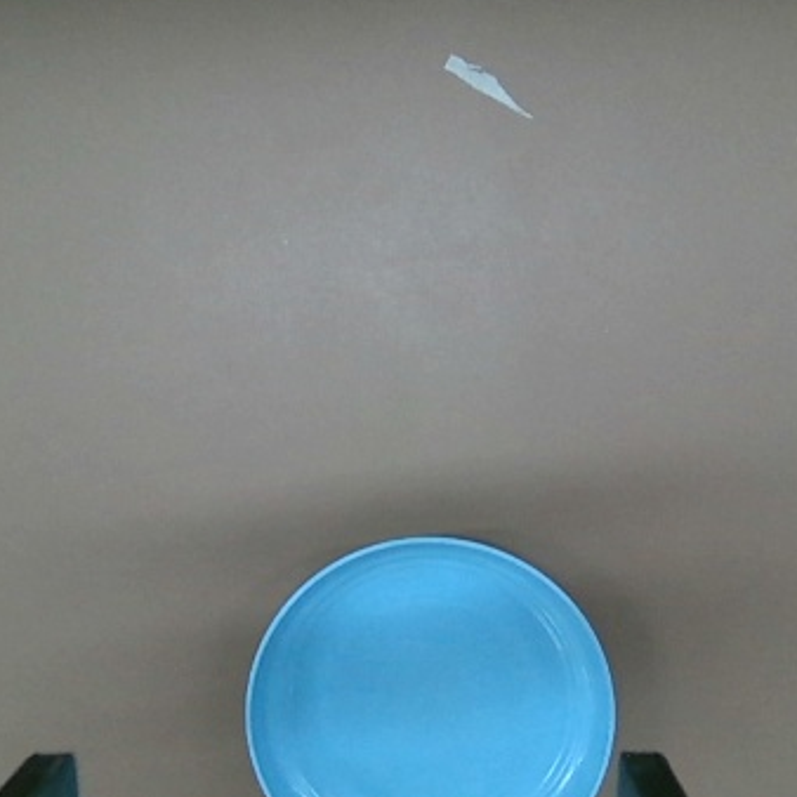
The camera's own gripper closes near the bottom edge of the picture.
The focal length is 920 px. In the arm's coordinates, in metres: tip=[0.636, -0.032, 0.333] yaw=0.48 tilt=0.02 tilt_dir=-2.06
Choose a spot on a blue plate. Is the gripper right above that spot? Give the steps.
Blue plate: pixel (430, 718)
Going straight down, the gripper lands at: (399, 480)
Offset right in the image ≈ 0.015 m
Offset up in the image ≈ -0.132 m
Image right, in the arm's axes = (cos(yaw), sin(yaw)) = (cos(0.48), sin(0.48)) = (0.887, 0.462)
Image up, in the arm's axes = (-sin(yaw), cos(yaw)) = (-0.462, 0.887)
Move = offset right * image right + offset up * image up = 0.015 * (0.887, 0.462) + (-0.132) * (-0.462, 0.887) = (0.074, -0.110) m
New position = tip + move = (0.636, -0.032) + (0.074, -0.110) = (0.710, -0.142) m
Length of the move = sqrt(0.074^2 + (-0.110)^2) = 0.133 m
Lined up (within 0.02 m)? 0.133 >= 0.02, so no
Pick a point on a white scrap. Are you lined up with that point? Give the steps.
White scrap: pixel (472, 74)
Going straight down, the gripper lands at: (399, 480)
Offset right in the image ≈ 0.042 m
Offset up in the image ≈ 0.216 m
Image right, in the arm's axes = (cos(yaw), sin(yaw)) = (cos(0.48), sin(0.48)) = (0.887, 0.462)
Image up, in the arm's axes = (-sin(yaw), cos(yaw)) = (-0.462, 0.887)
Move = offset right * image right + offset up * image up = 0.042 * (0.887, 0.462) + 0.216 * (-0.462, 0.887) = (-0.063, 0.211) m
New position = tip + move = (0.636, -0.032) + (-0.063, 0.211) = (0.573, 0.179) m
Length of the move = sqrt((-0.063)^2 + 0.211^2) = 0.220 m
Lined up (within 0.02 m)? 0.220 >= 0.02, so no
